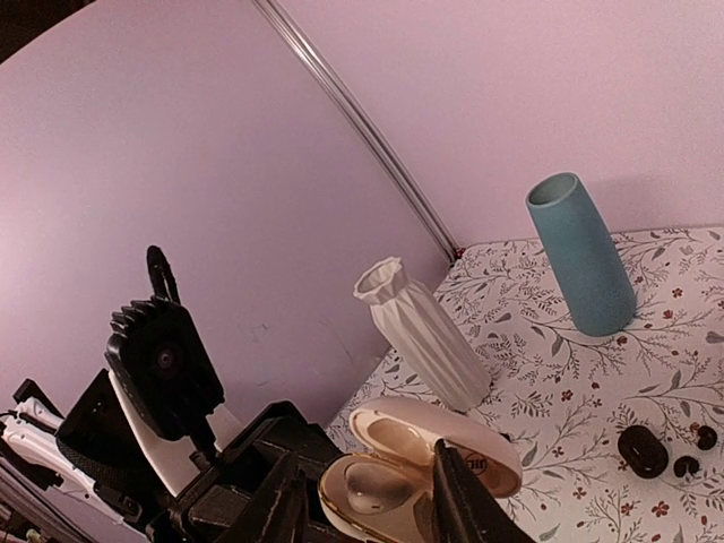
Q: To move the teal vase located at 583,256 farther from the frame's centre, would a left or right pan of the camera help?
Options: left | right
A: left
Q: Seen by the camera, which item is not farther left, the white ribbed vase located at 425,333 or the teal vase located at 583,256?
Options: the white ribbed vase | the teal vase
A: the teal vase
